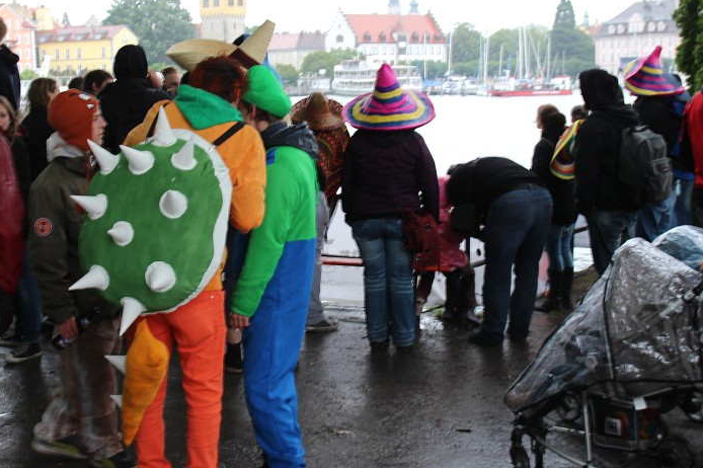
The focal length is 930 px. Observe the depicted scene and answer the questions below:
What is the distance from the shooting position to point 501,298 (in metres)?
6.97

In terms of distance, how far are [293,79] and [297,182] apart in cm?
618

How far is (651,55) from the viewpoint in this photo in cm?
811

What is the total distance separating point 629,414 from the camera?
4449mm

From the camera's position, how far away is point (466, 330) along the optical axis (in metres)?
7.57

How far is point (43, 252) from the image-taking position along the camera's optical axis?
4320 mm

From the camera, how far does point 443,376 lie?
6.35m

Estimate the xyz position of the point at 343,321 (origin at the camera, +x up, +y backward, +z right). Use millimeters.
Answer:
(-748, -7939, -67)

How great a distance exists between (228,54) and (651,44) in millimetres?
9027

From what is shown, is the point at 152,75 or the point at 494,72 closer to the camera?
the point at 152,75

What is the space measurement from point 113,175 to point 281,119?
870 millimetres

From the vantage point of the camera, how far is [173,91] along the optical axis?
27.0 feet

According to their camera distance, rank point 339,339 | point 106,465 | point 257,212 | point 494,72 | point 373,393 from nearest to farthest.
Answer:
point 257,212 → point 106,465 → point 373,393 → point 339,339 → point 494,72

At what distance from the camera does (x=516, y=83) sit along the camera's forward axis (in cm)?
1746

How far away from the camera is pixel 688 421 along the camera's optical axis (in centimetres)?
544

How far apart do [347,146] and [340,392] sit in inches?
74.4

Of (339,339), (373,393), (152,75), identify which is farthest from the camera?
(152,75)

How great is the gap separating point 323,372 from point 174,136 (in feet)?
10.0

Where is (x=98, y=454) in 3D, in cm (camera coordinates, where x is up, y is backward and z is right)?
(-114, -478, -131)

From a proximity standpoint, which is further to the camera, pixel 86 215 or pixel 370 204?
pixel 370 204

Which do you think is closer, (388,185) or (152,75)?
(388,185)

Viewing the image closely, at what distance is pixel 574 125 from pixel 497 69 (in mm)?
11767

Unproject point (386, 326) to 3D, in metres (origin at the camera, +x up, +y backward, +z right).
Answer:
(-0.69, -6.99, 0.26)
